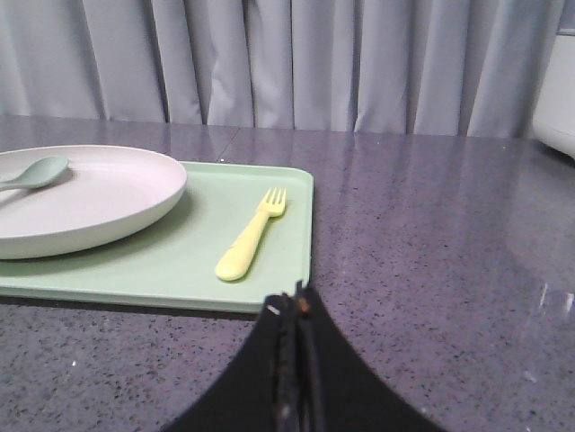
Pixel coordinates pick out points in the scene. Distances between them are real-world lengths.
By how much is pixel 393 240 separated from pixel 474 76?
455 millimetres

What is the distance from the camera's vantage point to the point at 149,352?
0.794 feet

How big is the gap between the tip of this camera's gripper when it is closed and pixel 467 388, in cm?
15.2

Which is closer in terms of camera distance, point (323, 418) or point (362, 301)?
point (323, 418)

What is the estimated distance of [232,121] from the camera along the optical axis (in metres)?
0.759

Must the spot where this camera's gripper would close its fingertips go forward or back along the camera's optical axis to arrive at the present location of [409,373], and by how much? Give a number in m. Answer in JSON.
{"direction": "forward", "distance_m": 0.117}

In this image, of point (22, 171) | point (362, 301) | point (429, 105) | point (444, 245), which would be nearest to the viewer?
point (362, 301)

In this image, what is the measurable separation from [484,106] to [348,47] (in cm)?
24.0

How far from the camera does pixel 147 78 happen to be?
73.9cm

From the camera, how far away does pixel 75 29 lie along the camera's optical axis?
2.353ft

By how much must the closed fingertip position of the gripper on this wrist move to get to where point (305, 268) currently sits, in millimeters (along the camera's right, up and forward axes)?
(12, -12, 191)

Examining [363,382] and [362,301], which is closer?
[363,382]

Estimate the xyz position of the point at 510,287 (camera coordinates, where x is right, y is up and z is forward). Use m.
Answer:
(0.158, -0.057, 0.312)

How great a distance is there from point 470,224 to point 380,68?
0.368 m

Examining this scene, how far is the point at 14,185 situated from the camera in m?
0.415

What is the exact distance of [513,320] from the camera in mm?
277

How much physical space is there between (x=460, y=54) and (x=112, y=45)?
54.6 cm

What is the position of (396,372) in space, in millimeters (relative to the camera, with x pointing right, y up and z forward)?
(59, -87, 234)

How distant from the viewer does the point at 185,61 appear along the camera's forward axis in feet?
2.389

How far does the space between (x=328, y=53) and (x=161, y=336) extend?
1.848 ft

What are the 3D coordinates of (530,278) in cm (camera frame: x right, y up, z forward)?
(17.8, -5.3, 32.4)

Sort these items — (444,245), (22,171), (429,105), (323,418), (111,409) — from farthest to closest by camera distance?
1. (429,105)
2. (22,171)
3. (444,245)
4. (111,409)
5. (323,418)

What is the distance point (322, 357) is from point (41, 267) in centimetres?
29.5

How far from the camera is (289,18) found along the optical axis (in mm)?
682

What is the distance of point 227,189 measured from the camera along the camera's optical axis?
47.0cm

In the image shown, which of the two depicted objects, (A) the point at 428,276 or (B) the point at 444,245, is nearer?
(A) the point at 428,276

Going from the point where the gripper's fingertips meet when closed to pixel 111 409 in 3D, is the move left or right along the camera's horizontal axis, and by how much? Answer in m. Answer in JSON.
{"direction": "left", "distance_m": 0.083}
